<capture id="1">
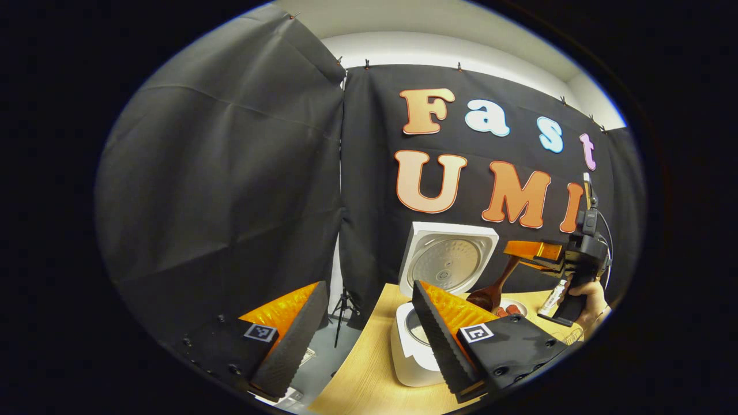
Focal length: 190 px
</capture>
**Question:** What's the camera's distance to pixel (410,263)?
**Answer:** By my estimate, pixel (410,263) is 413 mm from the camera.

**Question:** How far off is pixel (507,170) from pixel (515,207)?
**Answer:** The distance from pixel (515,207) to pixel (507,170) is 201 mm.

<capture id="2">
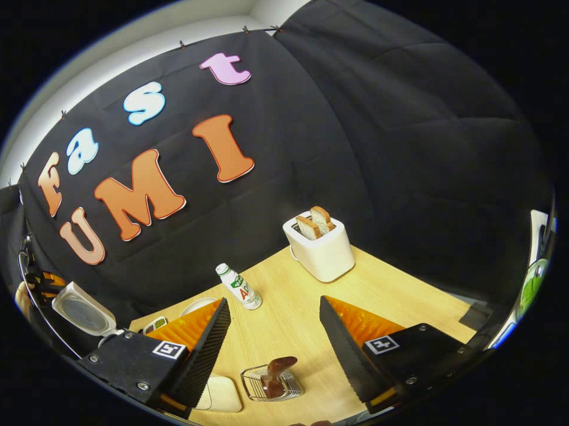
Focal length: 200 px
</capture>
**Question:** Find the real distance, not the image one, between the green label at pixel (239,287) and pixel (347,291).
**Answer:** As the crow flies, the green label at pixel (239,287) to pixel (347,291) is 277 mm.

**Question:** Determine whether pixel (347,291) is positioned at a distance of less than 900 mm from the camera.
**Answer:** yes

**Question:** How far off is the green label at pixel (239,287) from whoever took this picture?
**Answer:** Looking through the camera, the green label at pixel (239,287) is about 454 mm away.

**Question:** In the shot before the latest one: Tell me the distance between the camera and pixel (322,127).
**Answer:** Pixel (322,127) has a depth from the camera of 729 mm.

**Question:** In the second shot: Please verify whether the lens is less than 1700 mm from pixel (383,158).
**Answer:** yes

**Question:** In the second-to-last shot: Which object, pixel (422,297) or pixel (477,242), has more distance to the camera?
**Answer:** Comparing pixel (477,242) and pixel (422,297), the more distant object is pixel (477,242).

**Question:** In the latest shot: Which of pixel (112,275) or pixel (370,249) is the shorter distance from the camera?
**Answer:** Measured from the camera, the closer of pixel (112,275) and pixel (370,249) is pixel (112,275).

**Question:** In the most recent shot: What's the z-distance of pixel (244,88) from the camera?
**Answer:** The photo places pixel (244,88) at a depth of 712 mm.

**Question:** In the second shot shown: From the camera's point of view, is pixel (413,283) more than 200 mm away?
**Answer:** yes

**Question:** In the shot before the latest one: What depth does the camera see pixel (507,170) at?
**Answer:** Measured from the camera, pixel (507,170) is 665 mm away.

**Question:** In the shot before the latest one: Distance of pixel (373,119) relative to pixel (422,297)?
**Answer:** The actual distance between pixel (422,297) and pixel (373,119) is close to 972 mm.

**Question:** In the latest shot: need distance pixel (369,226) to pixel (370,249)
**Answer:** The vector from pixel (369,226) to pixel (370,249) has a length of 175 mm.

